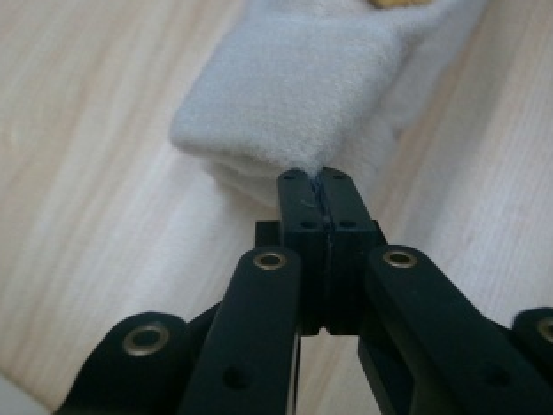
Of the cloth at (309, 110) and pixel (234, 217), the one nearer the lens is the cloth at (309, 110).
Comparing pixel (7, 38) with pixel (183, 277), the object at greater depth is pixel (7, 38).
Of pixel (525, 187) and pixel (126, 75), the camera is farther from pixel (126, 75).
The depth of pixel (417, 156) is 0.173 metres.
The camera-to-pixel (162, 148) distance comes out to 0.192 metres.
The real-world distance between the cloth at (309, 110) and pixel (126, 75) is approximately 0.128 metres.
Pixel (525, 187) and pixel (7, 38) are 0.290 metres apart.
